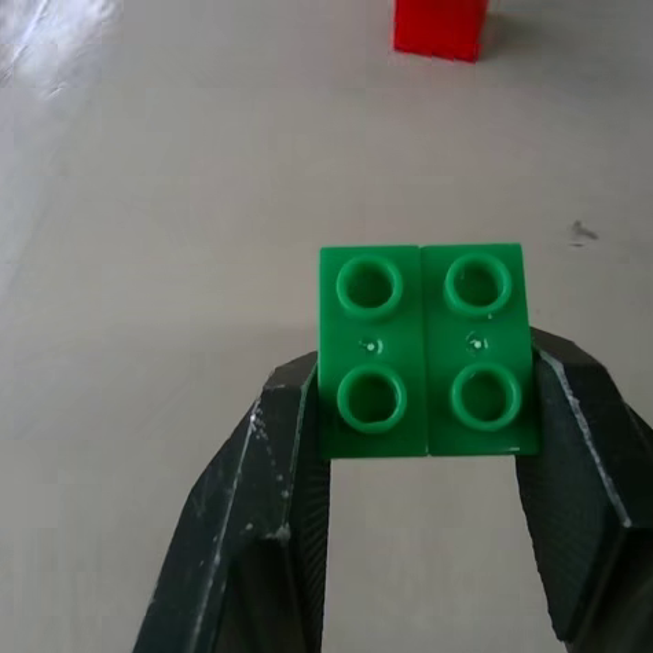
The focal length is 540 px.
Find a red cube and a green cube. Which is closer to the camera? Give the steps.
Red cube: pixel (437, 28), depth ≈ 18.9 cm
Green cube: pixel (425, 364), depth ≈ 8.2 cm
Compare the depths: 8.2 < 18.9
Closer: green cube
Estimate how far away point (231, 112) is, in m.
0.185
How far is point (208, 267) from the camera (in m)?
0.160
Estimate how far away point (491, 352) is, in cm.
8.2
